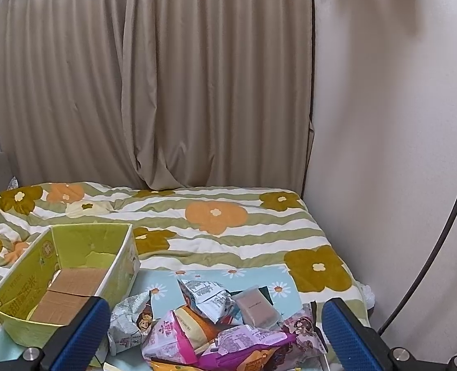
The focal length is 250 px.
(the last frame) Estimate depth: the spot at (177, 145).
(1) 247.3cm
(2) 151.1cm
2
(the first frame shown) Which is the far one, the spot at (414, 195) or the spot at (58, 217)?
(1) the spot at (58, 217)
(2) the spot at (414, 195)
1
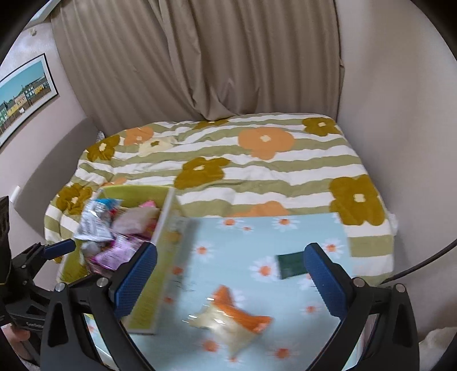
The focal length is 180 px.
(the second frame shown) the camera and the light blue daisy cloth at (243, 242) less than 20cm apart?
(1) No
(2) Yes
1
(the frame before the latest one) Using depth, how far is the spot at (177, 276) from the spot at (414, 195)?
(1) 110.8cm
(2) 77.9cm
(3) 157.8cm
2
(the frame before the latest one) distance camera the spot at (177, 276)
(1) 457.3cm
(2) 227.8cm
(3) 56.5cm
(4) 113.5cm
3
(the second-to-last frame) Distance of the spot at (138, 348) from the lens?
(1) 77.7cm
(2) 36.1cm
2
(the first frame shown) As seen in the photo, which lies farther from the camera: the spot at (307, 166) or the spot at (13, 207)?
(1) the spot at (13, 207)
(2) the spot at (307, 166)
2
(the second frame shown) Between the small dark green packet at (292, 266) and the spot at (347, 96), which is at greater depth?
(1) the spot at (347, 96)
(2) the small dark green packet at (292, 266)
1
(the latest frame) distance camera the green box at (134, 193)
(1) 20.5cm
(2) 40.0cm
2
